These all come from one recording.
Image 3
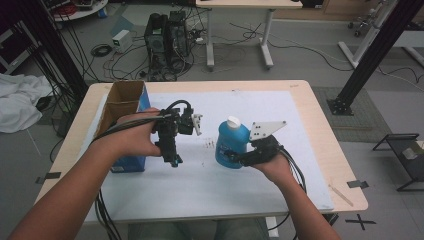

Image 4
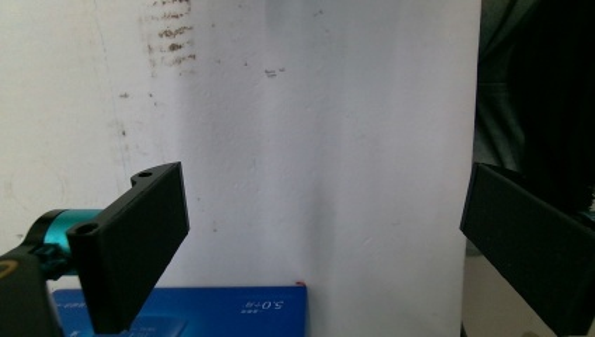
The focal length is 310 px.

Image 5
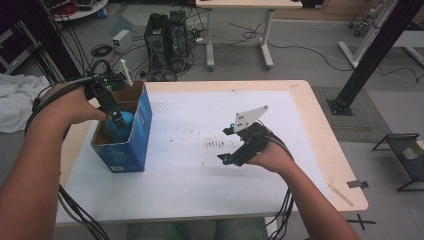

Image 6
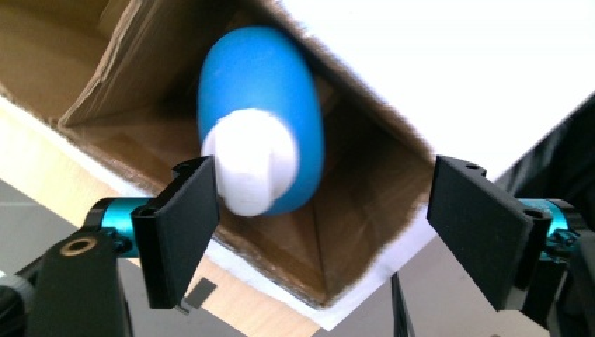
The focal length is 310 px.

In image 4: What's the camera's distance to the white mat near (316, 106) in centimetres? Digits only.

25.0

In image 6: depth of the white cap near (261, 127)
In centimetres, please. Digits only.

9.8

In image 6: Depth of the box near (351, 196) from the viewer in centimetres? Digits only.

21.9

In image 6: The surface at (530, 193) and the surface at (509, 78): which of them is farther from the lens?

surface at (530, 193)

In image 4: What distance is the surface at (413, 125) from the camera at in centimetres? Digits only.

24.9

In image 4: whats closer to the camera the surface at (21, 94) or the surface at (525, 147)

surface at (21, 94)

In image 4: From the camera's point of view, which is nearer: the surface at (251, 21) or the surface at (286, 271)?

surface at (251, 21)

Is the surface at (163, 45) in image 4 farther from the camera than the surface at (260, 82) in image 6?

yes

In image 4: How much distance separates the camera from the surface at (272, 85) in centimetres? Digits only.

24.8

